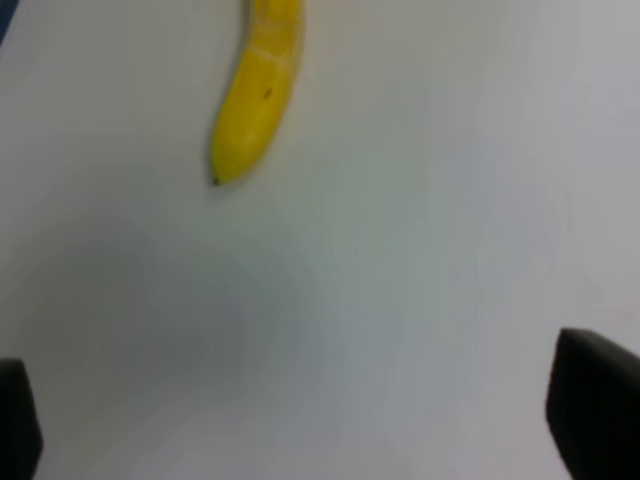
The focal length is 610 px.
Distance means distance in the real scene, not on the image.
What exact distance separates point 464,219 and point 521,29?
0.122 metres

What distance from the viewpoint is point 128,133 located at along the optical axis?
1.184 ft

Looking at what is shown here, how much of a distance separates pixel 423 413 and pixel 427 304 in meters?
0.057

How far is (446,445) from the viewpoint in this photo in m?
0.320

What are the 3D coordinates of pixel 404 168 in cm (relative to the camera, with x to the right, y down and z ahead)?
(4.5, -4.8, 35.0)

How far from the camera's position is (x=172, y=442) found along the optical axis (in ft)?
1.065

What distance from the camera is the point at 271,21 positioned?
346 mm

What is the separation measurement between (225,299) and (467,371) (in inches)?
5.36

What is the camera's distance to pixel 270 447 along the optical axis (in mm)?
322

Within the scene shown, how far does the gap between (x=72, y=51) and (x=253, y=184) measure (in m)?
0.140

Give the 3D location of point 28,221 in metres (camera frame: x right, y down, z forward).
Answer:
(-0.169, -0.018, 0.352)

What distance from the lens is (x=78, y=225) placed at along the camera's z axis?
1.148ft

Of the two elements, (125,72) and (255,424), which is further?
(125,72)

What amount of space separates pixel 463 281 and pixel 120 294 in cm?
18.9

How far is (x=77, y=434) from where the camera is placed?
0.327 m

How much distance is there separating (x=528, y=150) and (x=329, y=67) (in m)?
0.125

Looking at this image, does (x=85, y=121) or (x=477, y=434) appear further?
(x=85, y=121)

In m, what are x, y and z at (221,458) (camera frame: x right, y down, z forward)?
(-0.055, 0.107, 0.322)

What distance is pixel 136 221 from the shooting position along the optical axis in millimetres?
349

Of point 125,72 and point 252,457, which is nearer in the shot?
point 252,457

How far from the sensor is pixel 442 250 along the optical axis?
1.114 ft
